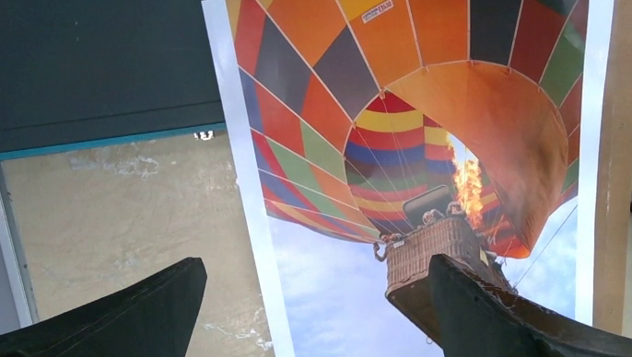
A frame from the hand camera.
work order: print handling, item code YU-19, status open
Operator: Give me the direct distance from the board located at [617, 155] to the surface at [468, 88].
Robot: about 6 inches
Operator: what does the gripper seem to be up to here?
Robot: it seems to be moving over a printed picture, maybe to pick it up or handle it.
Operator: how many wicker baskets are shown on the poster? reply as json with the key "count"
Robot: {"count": 1}
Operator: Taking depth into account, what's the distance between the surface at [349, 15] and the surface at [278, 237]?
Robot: about 7 inches
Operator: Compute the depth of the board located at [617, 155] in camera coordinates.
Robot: about 13 inches
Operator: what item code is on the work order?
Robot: YU-19
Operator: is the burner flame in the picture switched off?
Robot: no, it's lit
